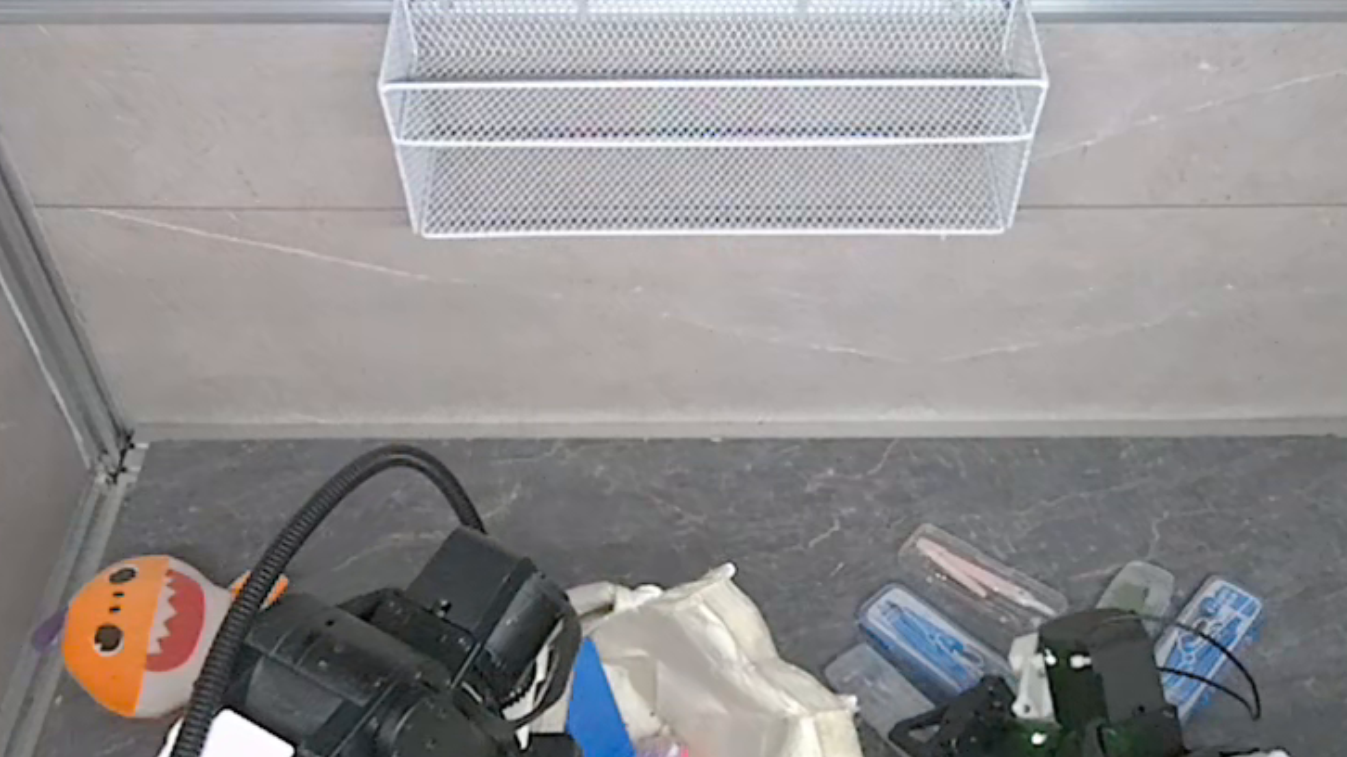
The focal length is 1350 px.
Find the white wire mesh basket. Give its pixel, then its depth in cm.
(700, 127), 102.4 cm
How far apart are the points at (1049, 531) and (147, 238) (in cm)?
79.2
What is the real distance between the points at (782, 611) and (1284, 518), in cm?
45.5
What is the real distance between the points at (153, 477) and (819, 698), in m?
0.694
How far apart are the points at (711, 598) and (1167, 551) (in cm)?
52.6
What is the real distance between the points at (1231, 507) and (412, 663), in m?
0.891
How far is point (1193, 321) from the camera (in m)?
1.180
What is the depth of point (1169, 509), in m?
1.183
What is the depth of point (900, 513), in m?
1.179
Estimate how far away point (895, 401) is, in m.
1.251
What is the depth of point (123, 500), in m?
1.214
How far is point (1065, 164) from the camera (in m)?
1.053
